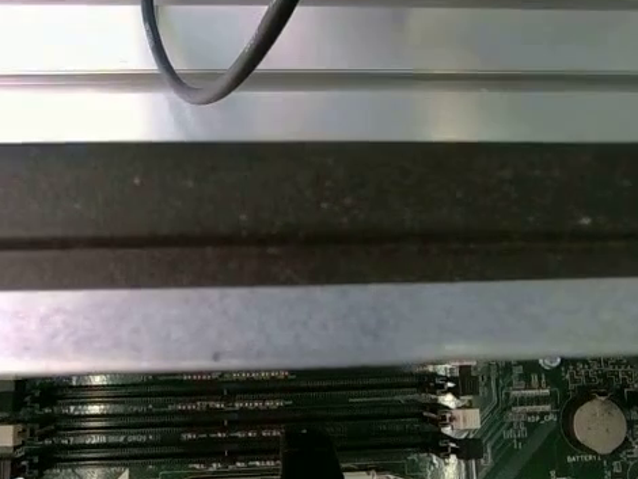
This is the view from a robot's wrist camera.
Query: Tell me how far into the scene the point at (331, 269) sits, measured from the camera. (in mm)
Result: 45 mm
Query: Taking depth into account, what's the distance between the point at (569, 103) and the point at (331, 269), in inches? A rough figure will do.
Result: 10 in
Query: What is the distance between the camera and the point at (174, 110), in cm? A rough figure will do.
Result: 23 cm
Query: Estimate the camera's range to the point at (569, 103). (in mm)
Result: 258 mm
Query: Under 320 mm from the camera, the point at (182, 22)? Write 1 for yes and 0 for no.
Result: 1
